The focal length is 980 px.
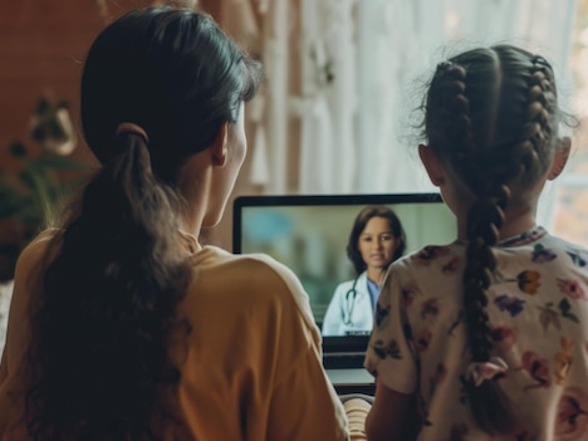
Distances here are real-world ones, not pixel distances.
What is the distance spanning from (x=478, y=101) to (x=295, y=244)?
2.33 ft

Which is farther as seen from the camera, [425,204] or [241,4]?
[241,4]

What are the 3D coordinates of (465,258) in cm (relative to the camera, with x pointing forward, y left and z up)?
(106, -19, -4)

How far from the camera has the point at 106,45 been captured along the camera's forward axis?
1030mm

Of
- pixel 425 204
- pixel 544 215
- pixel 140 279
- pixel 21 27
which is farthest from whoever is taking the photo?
pixel 21 27

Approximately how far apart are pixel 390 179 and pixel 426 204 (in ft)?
1.86

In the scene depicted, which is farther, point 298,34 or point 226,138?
point 298,34

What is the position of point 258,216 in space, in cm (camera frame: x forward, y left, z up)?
(174, 6, 1)

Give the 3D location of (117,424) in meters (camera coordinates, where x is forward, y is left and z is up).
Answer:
(0.98, 0.18, -0.20)

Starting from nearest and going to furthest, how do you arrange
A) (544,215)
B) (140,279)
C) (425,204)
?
1. (140,279)
2. (425,204)
3. (544,215)

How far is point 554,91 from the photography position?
3.59 feet

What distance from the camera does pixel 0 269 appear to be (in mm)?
2536

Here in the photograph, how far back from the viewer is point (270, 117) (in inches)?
89.1

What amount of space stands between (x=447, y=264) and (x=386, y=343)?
114 mm

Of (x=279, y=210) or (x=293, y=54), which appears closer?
(x=279, y=210)

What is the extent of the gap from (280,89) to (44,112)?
0.61 m

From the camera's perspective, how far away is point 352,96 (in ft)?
7.35

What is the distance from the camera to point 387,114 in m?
2.24

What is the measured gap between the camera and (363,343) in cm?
165

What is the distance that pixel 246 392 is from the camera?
39.4 inches

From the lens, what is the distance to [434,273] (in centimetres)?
107

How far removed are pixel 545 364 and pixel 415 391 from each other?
0.50 ft

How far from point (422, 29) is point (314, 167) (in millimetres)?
399
